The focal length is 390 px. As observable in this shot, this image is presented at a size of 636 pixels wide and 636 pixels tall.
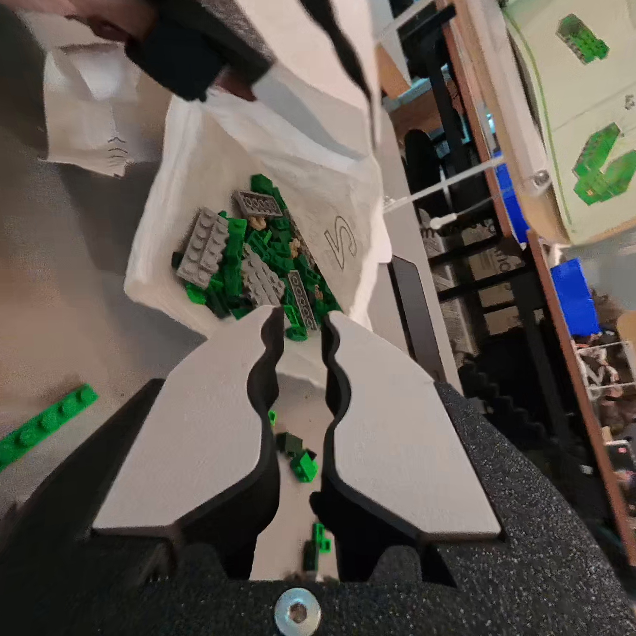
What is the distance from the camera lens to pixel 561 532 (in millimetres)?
62

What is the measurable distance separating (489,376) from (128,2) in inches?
67.16

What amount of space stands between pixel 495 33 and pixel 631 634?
0.364 meters

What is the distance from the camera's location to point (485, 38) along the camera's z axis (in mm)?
313

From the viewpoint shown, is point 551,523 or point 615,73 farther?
point 615,73

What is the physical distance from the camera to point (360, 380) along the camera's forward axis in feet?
0.307

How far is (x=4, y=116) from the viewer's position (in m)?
0.157

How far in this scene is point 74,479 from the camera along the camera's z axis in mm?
66

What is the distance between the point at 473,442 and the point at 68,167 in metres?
0.194

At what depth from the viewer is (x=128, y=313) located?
176 mm

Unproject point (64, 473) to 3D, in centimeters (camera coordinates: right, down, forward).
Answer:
(-4.6, 2.9, 6.7)

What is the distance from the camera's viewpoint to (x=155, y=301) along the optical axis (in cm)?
17.3

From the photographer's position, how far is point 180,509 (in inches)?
2.45

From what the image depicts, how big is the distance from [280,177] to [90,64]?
0.482 feet

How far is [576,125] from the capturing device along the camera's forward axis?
1.055ft

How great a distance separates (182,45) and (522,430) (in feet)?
6.456

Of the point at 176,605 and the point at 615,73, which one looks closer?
the point at 176,605

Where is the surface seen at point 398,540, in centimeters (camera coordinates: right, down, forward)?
(1.3, 3.7, 6.2)

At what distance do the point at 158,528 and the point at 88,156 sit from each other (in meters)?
0.162

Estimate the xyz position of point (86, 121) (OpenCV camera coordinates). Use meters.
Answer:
(-0.098, -0.082, 0.167)
